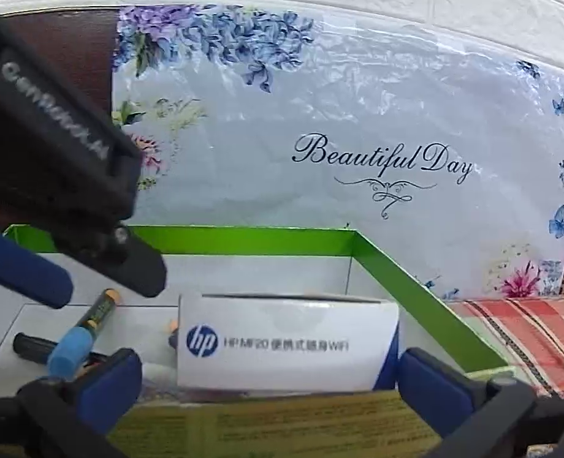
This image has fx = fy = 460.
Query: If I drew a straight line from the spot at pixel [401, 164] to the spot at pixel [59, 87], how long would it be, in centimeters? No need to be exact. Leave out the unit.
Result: 34
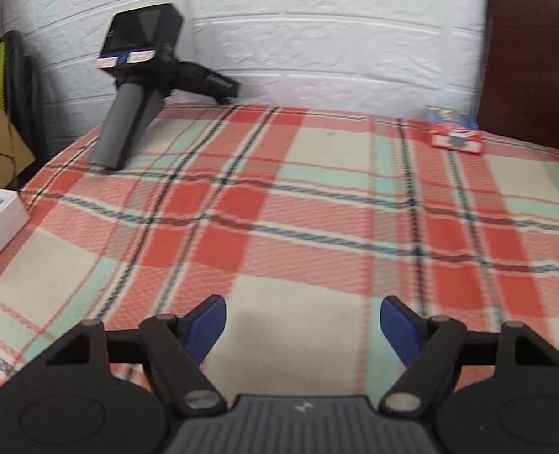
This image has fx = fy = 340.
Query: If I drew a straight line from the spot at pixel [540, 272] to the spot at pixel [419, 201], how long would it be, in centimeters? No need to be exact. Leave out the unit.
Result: 11
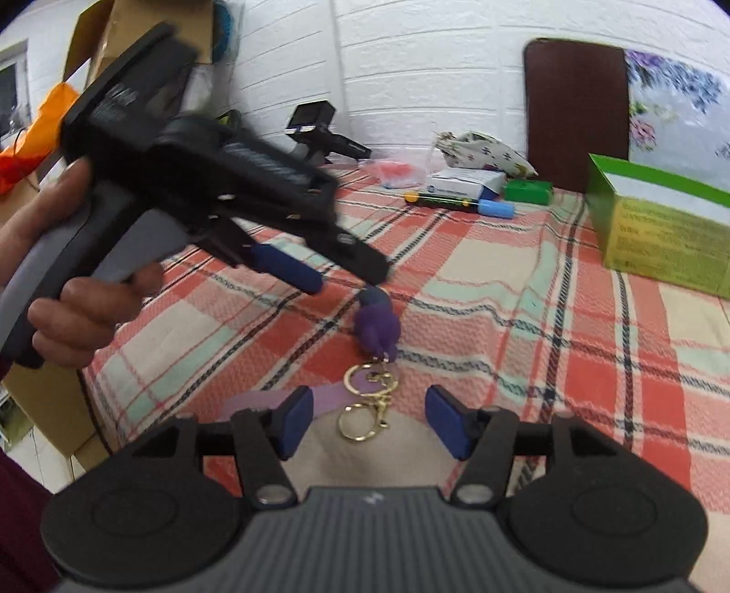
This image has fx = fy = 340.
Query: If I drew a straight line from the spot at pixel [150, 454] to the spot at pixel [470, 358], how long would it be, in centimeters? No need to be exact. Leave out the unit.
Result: 16
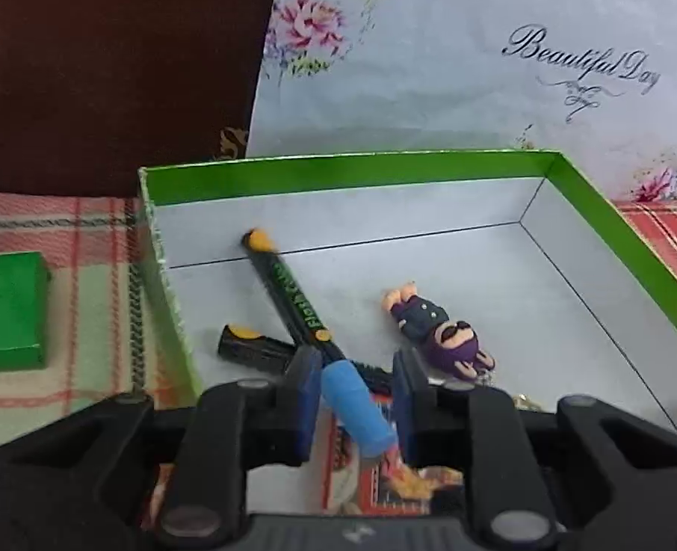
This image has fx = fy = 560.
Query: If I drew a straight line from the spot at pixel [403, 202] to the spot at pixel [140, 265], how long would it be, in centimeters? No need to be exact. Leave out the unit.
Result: 15
